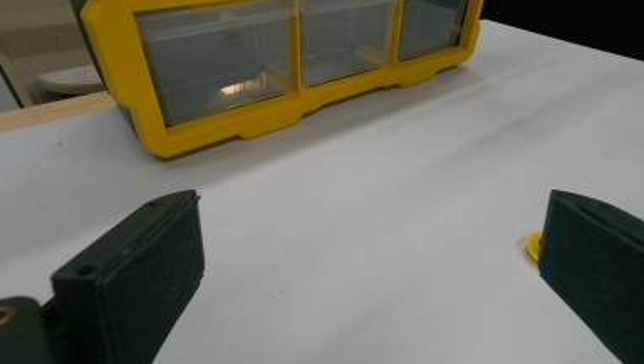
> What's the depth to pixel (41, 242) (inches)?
8.5 in.
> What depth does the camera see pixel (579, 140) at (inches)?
12.7 in.
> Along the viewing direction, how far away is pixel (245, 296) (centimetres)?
19.1 cm.
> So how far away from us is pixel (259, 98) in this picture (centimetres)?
31.1 cm.
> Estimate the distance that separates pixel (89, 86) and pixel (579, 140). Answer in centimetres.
119.2 cm.
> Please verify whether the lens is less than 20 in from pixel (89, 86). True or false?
False.
